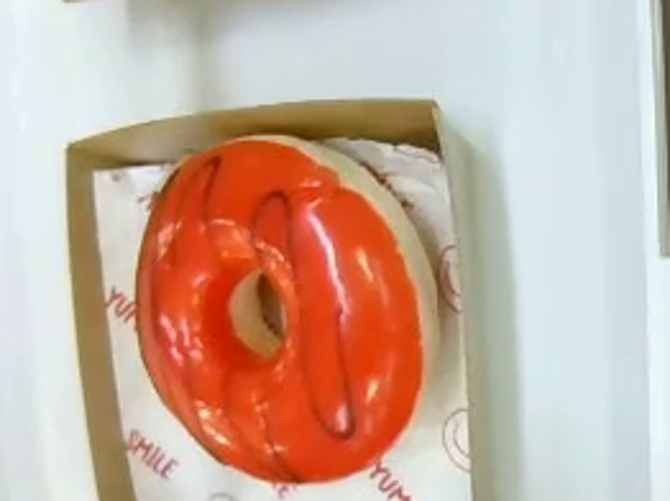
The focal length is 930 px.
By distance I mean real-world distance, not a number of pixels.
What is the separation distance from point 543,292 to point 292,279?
6.3 centimetres

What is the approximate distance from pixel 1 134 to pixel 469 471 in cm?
22.3

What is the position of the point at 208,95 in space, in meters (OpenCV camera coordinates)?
(-0.040, -0.048, 0.286)

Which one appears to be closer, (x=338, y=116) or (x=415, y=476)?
(x=338, y=116)

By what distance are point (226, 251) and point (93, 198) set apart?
69 mm

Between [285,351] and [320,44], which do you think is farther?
[320,44]

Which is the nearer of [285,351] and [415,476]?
[285,351]

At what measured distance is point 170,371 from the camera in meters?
0.25

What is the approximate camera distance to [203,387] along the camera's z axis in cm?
24.4

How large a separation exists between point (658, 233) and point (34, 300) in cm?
24.2

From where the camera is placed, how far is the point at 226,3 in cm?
27.9

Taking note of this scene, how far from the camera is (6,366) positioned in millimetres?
358

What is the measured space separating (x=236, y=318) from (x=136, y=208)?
0.05 m

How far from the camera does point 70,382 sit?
33.8 cm

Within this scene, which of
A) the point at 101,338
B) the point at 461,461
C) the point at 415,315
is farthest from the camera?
the point at 101,338

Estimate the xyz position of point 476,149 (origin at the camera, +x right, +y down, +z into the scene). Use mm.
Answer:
(36, -26, 236)

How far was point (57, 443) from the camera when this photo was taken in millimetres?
346

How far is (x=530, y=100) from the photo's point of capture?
8.89 inches

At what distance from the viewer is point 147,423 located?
0.955 feet

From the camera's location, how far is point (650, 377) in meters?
0.19

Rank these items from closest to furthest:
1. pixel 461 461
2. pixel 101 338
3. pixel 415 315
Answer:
pixel 415 315 < pixel 461 461 < pixel 101 338

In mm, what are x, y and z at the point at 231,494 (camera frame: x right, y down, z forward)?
(-35, 78, 293)

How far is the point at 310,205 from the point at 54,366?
166 mm
